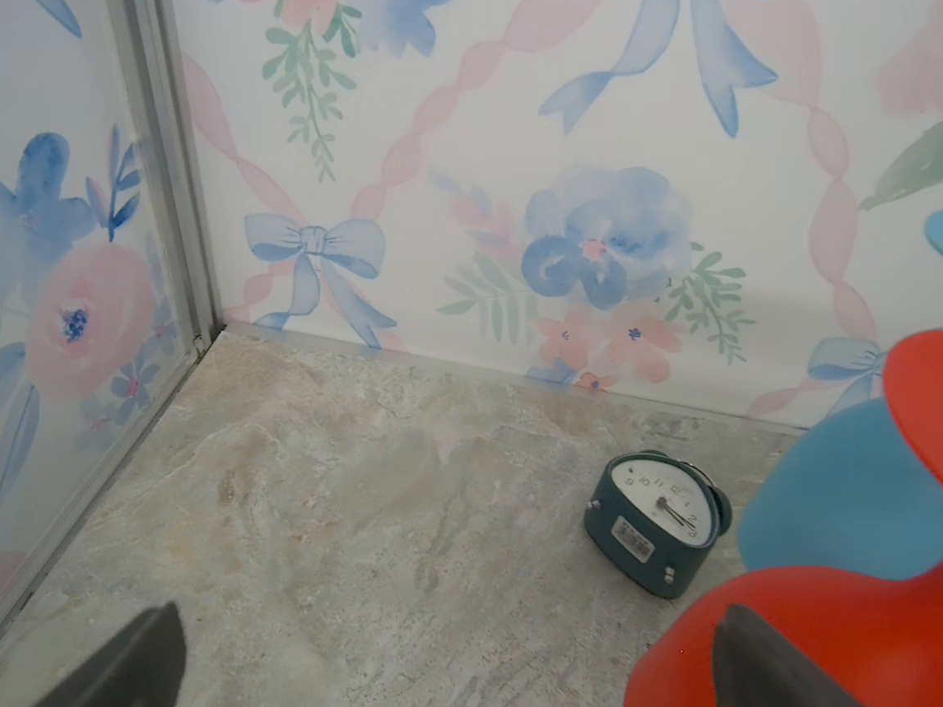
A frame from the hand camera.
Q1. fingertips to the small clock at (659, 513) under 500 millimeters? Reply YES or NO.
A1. YES

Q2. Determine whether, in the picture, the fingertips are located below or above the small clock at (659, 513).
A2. below

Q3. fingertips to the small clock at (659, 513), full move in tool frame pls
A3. right: 156 millimeters / down: 205 millimeters / forward: 232 millimeters

